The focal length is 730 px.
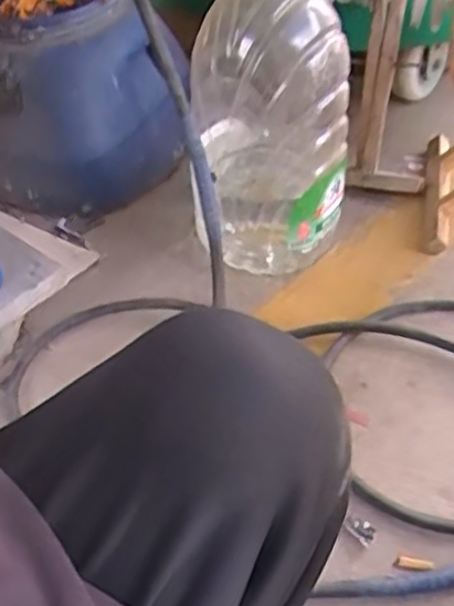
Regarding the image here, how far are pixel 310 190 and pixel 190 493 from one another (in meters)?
0.74

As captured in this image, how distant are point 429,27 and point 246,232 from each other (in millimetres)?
411

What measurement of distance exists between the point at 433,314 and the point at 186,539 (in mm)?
772

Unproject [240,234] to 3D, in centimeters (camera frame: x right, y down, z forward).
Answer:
(1.9, -10.0, 108.6)

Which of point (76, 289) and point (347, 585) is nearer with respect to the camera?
point (347, 585)

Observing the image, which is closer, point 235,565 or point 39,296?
point 235,565

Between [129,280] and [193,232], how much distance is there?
0.12 m

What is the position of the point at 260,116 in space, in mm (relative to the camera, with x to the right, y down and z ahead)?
(47, -266, 1068)

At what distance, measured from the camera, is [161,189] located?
3.811 ft

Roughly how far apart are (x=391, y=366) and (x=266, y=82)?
16.79 inches

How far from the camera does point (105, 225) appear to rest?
1.18m

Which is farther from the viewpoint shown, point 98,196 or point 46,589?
point 98,196

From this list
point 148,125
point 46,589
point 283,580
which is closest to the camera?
point 46,589

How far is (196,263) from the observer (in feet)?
3.68

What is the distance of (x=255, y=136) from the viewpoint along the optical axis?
1103mm

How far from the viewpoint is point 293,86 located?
3.073 ft

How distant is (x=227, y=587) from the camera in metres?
0.32

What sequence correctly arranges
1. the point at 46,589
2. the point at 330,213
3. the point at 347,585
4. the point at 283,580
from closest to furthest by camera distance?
the point at 46,589, the point at 283,580, the point at 347,585, the point at 330,213

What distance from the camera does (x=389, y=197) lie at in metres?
1.20

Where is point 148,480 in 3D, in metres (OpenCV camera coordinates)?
(-0.034, 0.077, 0.310)

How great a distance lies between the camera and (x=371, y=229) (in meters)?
1.12

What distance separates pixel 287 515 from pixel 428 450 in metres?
0.58

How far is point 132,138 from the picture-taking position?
116.0 cm
